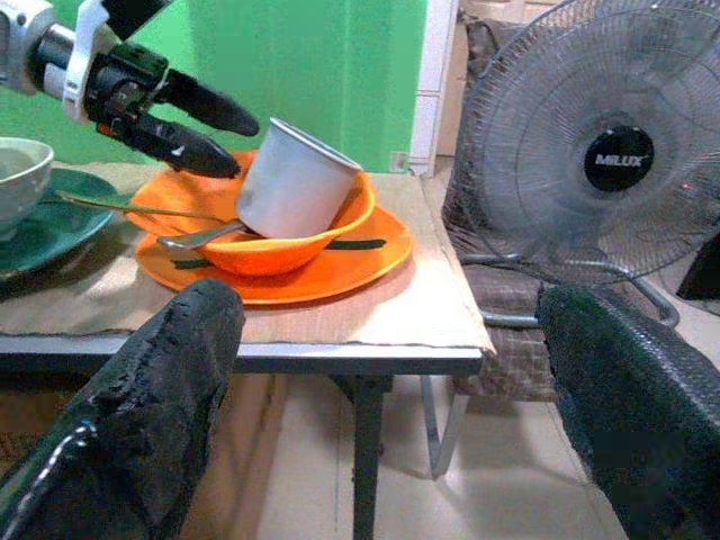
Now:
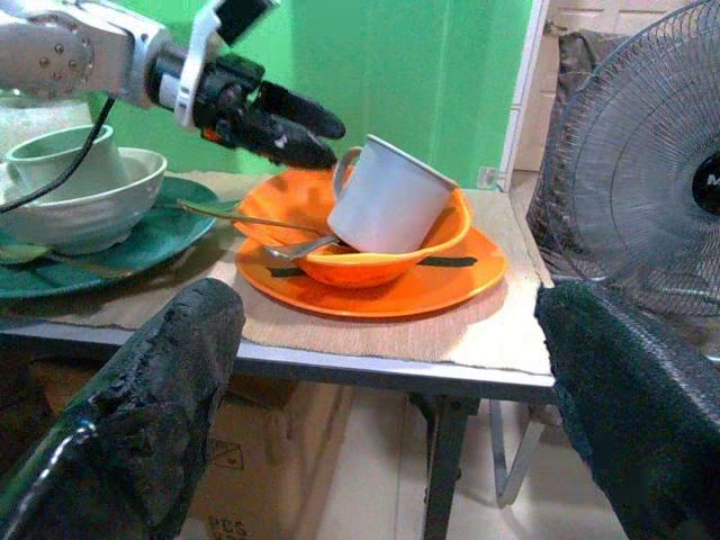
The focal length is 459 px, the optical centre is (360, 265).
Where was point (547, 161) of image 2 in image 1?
[460, 145]
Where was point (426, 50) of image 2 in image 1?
[332, 35]
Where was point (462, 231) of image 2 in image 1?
[367, 212]
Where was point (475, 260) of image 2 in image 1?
[384, 241]
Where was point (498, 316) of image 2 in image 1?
[407, 294]
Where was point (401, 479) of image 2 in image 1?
[339, 463]
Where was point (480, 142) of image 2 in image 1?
[390, 127]
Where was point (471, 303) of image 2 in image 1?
[380, 283]
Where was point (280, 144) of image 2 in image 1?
moved
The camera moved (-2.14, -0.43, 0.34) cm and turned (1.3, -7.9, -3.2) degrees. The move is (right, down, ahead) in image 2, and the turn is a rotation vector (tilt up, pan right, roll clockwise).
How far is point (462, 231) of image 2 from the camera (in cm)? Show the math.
In image 1: (367, 212)
Lens distortion: small
Corrected for the turn = (367, 212) rotated by (-1.3, 7.9, 3.2) degrees = (433, 224)
Disparity in x = 433 − 462 = -29 px
Pixels from centre = 433 − 360 = 73 px
Depth = (focal length × move right − pixels from centre × move ahead) ÷ disparity = (459 × (-2.14) − 73 × 0.34) ÷ (-29) = (-982.26 − 24.82) ÷ (-29) = -1007.08 ÷ (-29) = 34.7 cm
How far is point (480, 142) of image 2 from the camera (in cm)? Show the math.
In image 1: (390, 127)
Lens distortion: small
Corrected for the turn = (390, 127) rotated by (-1.3, 7.9, 3.2) degrees = (462, 139)
Disparity in x = 462 − 480 = -18 px
Pixels from centre = 462 − 360 = 102 px
Depth = (focal length × move right − pixels from centre × move ahead) ÷ disparity = (459 × (-2.14) − 102 × 0.34) ÷ (-18) = (-982.26 − 34.68) ÷ (-18) = -1016.94 ÷ (-18) = 56.5 cm
